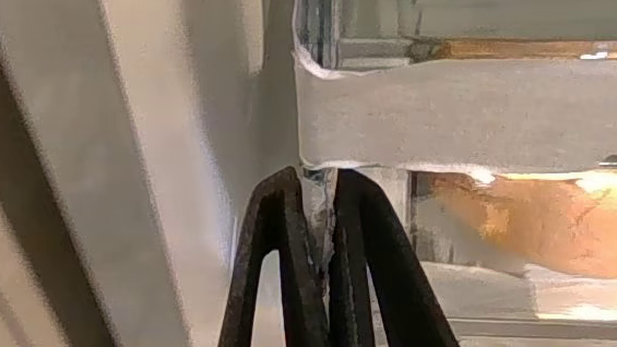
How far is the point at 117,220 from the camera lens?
0.219 meters

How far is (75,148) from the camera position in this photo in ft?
0.644

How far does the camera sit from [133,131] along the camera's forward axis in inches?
7.63

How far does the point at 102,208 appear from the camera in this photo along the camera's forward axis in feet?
0.704

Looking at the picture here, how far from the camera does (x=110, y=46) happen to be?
17.4 cm

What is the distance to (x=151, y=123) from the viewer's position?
193 millimetres

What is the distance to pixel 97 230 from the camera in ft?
0.725

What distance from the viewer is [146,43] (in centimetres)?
17.5
